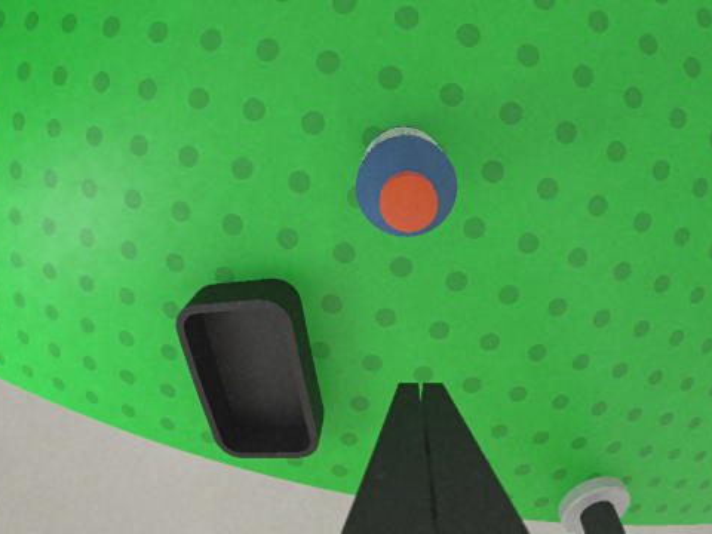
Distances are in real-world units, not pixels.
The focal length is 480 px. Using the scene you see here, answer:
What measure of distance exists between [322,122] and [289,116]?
1.04 inches

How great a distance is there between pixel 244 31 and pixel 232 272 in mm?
203

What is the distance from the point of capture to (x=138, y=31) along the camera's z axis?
1.125ft

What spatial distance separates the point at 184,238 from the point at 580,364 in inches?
15.24

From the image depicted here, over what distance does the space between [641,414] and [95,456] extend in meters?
1.900

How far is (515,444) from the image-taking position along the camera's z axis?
0.463m

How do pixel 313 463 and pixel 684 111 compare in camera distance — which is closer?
pixel 684 111

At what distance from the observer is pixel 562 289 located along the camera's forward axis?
0.398 metres

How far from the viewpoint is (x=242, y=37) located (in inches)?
13.46

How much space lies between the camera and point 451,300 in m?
0.409

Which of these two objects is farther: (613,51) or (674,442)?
(674,442)

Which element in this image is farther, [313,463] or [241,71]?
[313,463]

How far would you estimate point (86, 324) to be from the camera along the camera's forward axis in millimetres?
448

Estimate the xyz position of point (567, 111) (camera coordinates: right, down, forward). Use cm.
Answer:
(16.7, -12.4, 34.4)

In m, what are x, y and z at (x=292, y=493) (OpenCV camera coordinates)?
(-0.234, 0.813, 1.595)

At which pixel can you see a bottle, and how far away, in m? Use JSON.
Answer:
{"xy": [405, 189], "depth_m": 0.242}

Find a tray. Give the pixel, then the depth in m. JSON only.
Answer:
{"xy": [254, 368], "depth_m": 0.445}

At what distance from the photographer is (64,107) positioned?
369 mm

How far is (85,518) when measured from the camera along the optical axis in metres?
1.817
